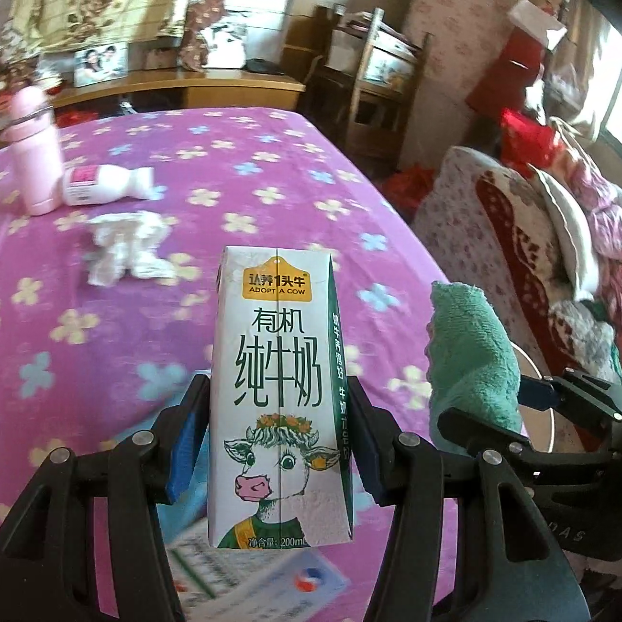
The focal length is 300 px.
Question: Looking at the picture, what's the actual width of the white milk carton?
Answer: About 4.6 cm

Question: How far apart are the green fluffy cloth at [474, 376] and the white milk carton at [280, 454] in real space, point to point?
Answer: About 10.9 cm

